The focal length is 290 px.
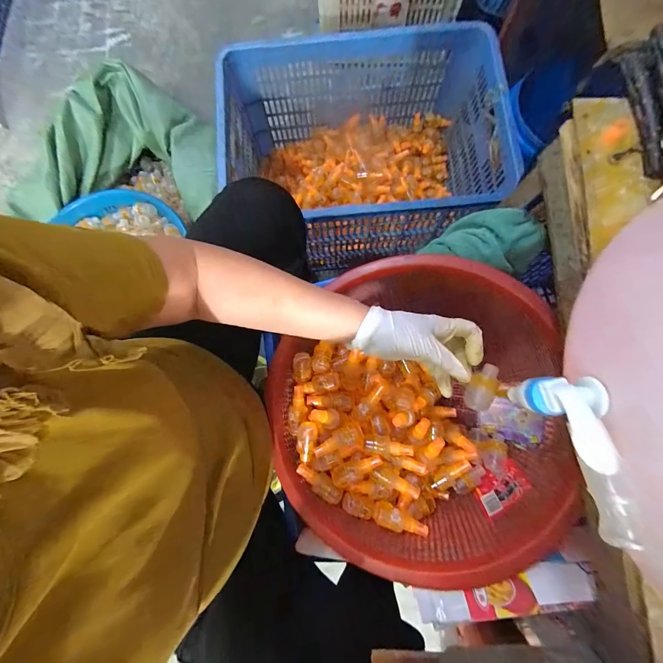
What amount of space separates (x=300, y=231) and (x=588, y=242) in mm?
366

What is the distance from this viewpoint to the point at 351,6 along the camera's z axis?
0.84 meters

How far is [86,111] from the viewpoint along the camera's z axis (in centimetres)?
79.6

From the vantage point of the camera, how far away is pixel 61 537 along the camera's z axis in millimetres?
163

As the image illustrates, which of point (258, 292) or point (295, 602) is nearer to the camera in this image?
point (258, 292)

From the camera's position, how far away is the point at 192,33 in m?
1.02

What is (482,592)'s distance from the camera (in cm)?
34.8

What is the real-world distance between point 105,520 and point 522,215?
0.54 meters

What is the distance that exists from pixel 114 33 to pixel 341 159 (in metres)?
0.96

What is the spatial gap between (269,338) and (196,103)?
1.21 metres

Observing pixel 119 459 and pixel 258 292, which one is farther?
pixel 258 292

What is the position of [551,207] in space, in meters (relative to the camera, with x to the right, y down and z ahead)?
(0.253, -0.143, 0.340)

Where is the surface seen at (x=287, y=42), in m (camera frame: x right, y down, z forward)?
(-0.099, -0.645, 0.659)

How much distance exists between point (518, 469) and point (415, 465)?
147 millimetres

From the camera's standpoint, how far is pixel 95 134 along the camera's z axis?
838 millimetres

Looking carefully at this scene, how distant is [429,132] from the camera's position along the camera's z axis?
0.86 metres

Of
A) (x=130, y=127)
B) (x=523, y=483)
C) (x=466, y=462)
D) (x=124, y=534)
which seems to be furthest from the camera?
(x=130, y=127)

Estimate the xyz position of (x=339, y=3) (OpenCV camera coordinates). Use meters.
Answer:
(0.024, -0.953, 0.858)

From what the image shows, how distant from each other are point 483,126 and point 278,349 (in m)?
0.73

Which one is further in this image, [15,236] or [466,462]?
[466,462]

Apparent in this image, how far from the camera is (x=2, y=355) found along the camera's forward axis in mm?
147

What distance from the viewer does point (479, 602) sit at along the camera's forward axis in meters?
0.34

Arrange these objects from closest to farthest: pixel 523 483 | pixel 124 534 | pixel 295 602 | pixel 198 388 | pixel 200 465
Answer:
pixel 124 534
pixel 200 465
pixel 198 388
pixel 523 483
pixel 295 602
